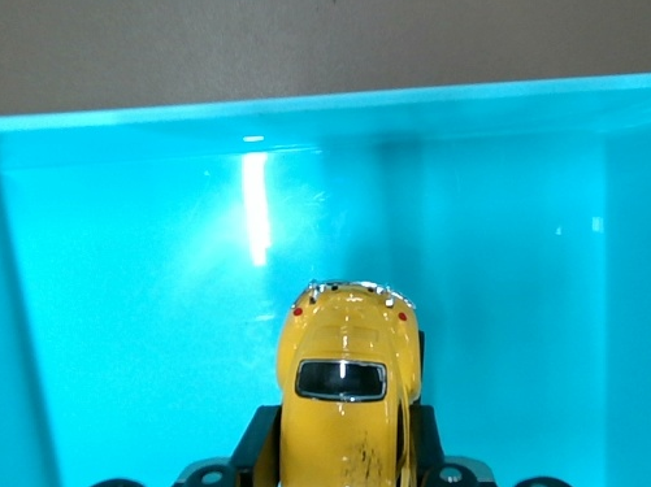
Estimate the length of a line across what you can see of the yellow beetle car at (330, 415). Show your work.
Actual span: about 3.6 cm
Endpoints: (282, 415), (408, 415)
Span in pixels = 408 - 282 = 126 px
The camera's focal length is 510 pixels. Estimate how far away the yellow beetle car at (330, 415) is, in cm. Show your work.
Distance from the camera = focal length * actual span / span in pixels = 510 * 3.6 / 126 = 14.6 cm
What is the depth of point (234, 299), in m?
0.252
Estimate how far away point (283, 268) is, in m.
0.251
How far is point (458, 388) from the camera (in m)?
0.265
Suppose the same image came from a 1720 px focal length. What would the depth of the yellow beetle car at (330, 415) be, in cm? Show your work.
Distance from the camera = focal length * actual span / span in pixels = 1720 * 3.6 / 126 = 49.1 cm
